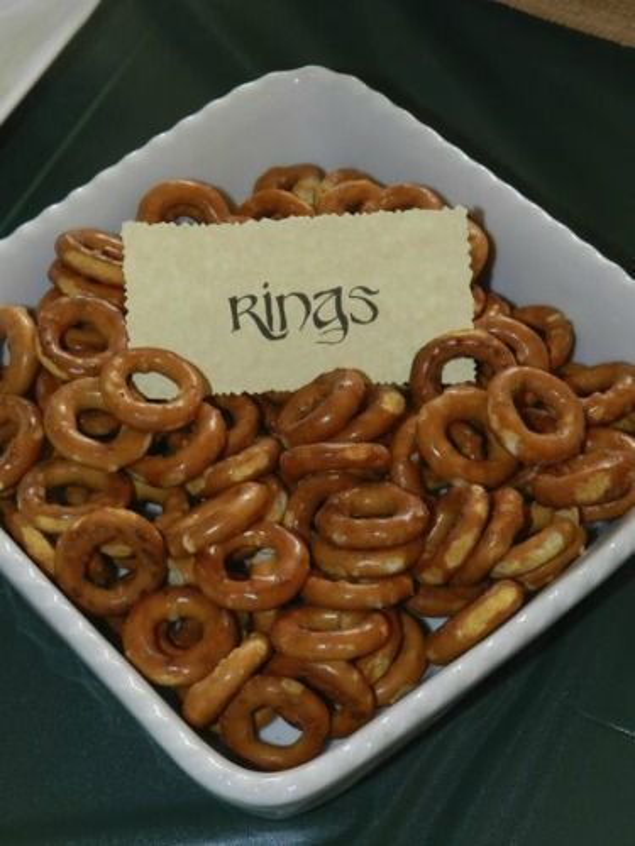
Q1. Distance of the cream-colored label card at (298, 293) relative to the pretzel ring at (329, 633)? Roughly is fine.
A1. approx. 101 millimetres

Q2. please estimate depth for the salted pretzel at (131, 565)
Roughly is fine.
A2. approx. 507 millimetres

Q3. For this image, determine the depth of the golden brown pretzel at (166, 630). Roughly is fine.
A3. approx. 502 millimetres

